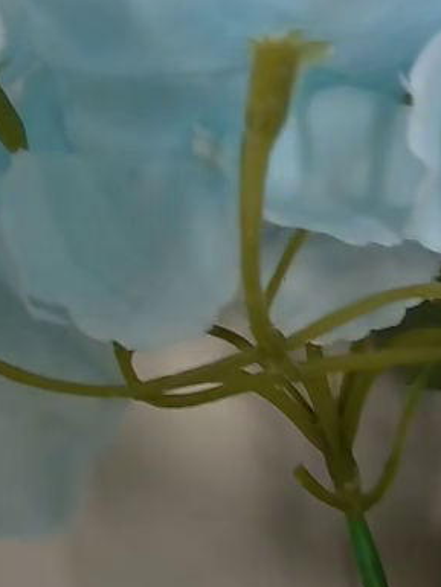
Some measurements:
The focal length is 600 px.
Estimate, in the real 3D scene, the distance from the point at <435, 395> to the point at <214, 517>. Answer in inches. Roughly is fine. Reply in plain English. Roughly 2 inches in a straight line.
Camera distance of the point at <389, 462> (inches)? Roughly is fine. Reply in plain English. About 5 inches from the camera.
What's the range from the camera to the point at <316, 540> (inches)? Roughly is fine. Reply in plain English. 5 inches.
